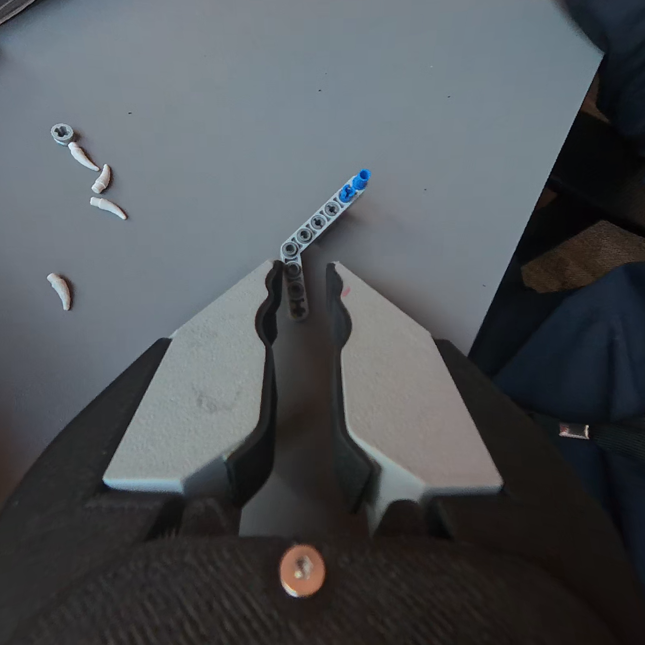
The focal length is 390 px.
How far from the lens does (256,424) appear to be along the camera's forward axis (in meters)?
0.074

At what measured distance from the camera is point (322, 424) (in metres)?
0.150

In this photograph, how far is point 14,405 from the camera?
119mm

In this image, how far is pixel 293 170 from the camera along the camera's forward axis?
17.1 centimetres

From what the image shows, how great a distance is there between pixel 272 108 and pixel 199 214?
0.067m

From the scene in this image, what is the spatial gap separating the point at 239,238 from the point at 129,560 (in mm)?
123

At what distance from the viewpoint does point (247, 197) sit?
16.1cm

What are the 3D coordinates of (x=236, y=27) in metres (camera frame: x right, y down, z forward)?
(-0.043, -0.145, 0.178)

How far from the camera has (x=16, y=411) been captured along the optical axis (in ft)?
0.390

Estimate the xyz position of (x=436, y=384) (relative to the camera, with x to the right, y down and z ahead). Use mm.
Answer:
(24, 13, 85)

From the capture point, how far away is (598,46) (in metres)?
0.268

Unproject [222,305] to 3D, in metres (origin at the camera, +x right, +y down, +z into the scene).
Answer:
(-0.028, -0.005, 0.105)

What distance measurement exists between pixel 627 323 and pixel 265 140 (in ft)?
0.757

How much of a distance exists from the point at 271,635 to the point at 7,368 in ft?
0.403

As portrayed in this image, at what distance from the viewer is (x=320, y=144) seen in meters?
0.179

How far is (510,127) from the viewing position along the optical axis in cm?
22.3

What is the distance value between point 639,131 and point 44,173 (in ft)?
1.364

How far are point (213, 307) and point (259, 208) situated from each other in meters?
0.073
